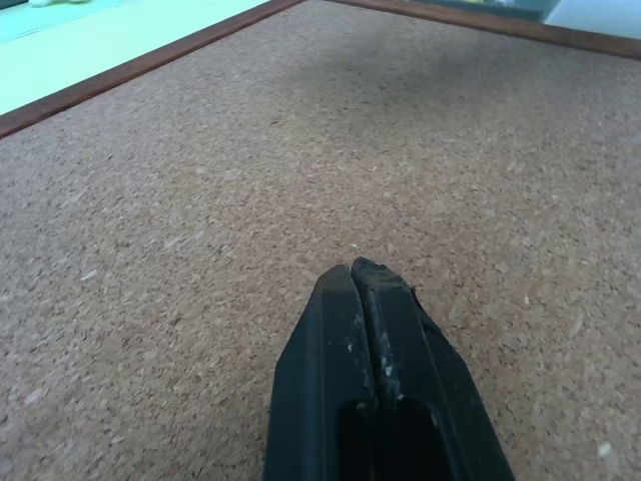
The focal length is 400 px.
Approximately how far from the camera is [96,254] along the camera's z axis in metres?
0.125

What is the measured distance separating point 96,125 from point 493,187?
172mm

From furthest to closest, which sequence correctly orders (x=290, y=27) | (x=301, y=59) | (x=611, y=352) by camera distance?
(x=290, y=27) → (x=301, y=59) → (x=611, y=352)

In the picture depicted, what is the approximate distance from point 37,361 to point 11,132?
13.3cm

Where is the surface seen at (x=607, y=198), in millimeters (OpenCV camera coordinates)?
(93, -14, 125)

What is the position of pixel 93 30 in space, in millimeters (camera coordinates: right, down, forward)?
(-178, -168, 305)

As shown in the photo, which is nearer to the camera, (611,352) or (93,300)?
(611,352)

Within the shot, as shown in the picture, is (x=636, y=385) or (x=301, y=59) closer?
(x=636, y=385)

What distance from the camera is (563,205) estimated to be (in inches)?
4.89

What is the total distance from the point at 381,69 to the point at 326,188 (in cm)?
9.4

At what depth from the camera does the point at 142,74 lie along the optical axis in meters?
0.213

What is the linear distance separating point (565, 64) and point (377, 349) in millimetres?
193

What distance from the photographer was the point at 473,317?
10.0 centimetres

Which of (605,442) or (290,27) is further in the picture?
(290,27)

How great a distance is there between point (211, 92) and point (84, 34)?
189 mm

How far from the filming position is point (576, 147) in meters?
0.143

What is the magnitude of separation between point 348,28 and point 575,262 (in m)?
0.193

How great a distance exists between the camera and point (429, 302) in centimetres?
10.4

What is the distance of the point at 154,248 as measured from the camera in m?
0.124

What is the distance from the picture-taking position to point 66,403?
9.3 cm

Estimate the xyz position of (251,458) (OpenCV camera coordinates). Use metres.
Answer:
(-0.014, 0.046, 0.082)

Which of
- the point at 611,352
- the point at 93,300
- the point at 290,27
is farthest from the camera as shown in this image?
the point at 290,27

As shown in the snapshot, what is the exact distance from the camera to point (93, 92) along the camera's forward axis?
7.86 inches
